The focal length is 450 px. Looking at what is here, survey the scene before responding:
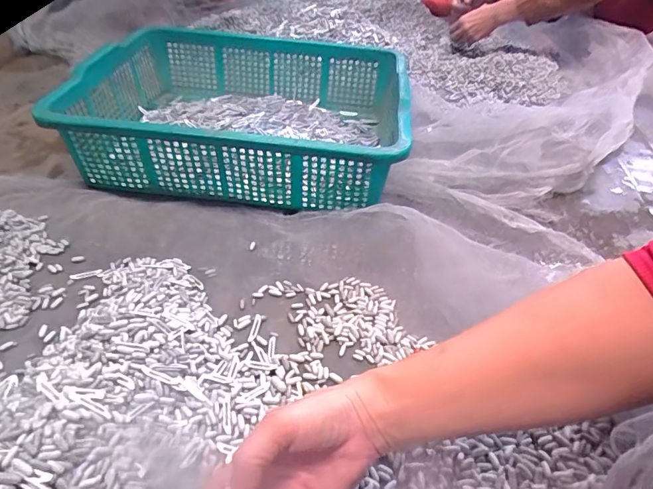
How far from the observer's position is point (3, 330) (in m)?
0.461

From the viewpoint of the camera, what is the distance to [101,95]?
0.737m

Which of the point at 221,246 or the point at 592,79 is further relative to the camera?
the point at 592,79

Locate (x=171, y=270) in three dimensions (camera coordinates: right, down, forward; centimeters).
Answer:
(-18.0, 3.1, 52.5)

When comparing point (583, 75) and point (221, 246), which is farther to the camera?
point (583, 75)

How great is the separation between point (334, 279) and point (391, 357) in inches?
4.62

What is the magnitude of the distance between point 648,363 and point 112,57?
823mm

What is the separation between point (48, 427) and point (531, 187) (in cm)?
63.3

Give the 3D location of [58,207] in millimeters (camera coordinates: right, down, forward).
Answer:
(-361, -50, 607)

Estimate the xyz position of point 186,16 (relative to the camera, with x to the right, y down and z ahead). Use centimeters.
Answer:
(-40.7, -66.3, 131.2)

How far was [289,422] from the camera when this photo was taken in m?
0.278

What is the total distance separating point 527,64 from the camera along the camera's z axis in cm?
98.3

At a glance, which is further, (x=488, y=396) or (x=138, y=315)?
(x=138, y=315)

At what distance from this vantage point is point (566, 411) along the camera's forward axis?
26.3 centimetres

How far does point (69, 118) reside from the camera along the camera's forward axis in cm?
55.4

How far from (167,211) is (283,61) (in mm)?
369

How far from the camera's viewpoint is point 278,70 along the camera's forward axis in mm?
830

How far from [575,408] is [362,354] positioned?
0.743ft

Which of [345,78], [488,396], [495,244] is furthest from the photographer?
[345,78]

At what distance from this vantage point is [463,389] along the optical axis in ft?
0.911

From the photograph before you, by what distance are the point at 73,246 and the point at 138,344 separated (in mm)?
228

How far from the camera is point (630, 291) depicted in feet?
0.839

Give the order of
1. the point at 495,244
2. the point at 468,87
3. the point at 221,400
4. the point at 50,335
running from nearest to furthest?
the point at 221,400 → the point at 50,335 → the point at 495,244 → the point at 468,87
